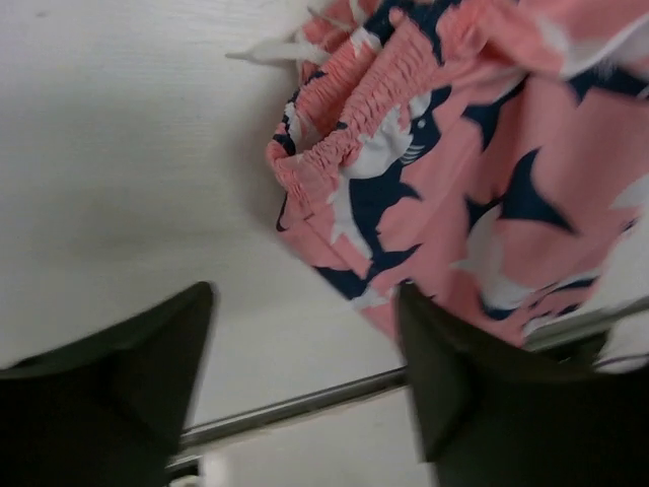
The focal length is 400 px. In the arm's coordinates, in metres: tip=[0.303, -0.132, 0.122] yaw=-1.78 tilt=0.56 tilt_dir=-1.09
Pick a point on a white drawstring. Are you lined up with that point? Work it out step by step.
White drawstring: at (270, 48)
Spot straight below the gripper: (228, 190)
Offset right in the picture ≈ 0.029 m
Offset up in the picture ≈ 0.075 m
Picture right, in the arm's axes = (cos(yaw), sin(yaw)) = (cos(-1.78), sin(-1.78)) = (-0.208, -0.978)
Picture up, in the arm's axes = (-sin(yaw), cos(yaw)) = (0.978, -0.208)
Move = offset right * picture right + offset up * picture up = 0.029 * (-0.208, -0.978) + 0.075 * (0.978, -0.208) = (0.067, -0.044) m
New position = tip + move = (0.303, -0.132) + (0.067, -0.044) = (0.370, -0.176) m
Length of the move = sqrt(0.067^2 + (-0.044)^2) = 0.080 m
Lined up (within 0.02 m)? 0.080 >= 0.02, so no
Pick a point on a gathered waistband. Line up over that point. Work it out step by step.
Gathered waistband: at (345, 112)
Spot straight below the gripper: (228, 190)
Offset right in the picture ≈ 0.044 m
Offset up in the picture ≈ 0.051 m
Picture right, in the arm's axes = (cos(yaw), sin(yaw)) = (cos(-1.78), sin(-1.78)) = (-0.208, -0.978)
Picture up, in the arm's axes = (-sin(yaw), cos(yaw)) = (0.978, -0.208)
Move = offset right * picture right + offset up * picture up = 0.044 * (-0.208, -0.978) + 0.051 * (0.978, -0.208) = (0.041, -0.054) m
New position = tip + move = (0.303, -0.132) + (0.041, -0.054) = (0.344, -0.186) m
Length of the move = sqrt(0.041^2 + (-0.054)^2) = 0.068 m
Lined up before moving (within 0.02 m)? 0.068 >= 0.02, so no
